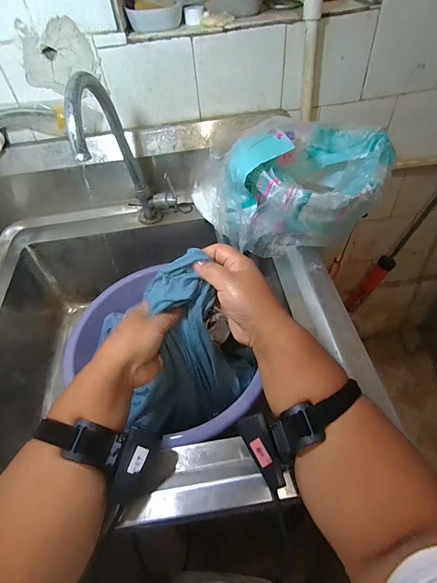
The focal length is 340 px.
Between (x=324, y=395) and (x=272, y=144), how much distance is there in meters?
0.359

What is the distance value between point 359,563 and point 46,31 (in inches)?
29.70

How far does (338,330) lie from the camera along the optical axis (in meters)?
0.454

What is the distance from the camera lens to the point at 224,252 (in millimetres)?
388

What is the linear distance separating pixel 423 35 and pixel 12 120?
715 millimetres

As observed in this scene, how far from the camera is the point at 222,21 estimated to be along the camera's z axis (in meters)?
0.529

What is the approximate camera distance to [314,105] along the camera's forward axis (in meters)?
0.632

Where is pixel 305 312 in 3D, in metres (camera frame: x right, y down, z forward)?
(0.125, 0.030, 0.485)

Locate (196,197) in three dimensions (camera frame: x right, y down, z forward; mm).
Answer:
(-42, -182, 653)

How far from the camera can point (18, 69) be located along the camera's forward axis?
0.532 m

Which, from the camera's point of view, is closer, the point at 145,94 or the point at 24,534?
the point at 24,534

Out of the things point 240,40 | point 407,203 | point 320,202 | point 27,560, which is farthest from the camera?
point 407,203

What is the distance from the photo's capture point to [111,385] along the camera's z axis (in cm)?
34.7

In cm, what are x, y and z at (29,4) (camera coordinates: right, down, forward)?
(-26.9, -40.8, 47.9)

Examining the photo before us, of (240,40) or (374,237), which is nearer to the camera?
(240,40)

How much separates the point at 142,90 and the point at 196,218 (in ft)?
0.768

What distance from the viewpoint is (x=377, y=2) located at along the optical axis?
53.7 centimetres

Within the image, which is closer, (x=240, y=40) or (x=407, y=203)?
(x=240, y=40)

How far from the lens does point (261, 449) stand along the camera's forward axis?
12.83 inches

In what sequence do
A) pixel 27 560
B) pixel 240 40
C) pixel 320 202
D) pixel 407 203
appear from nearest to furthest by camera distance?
pixel 27 560 < pixel 320 202 < pixel 240 40 < pixel 407 203

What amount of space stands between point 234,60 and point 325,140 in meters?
0.206

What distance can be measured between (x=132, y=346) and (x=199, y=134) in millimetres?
437

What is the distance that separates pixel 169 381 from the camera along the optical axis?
464 millimetres
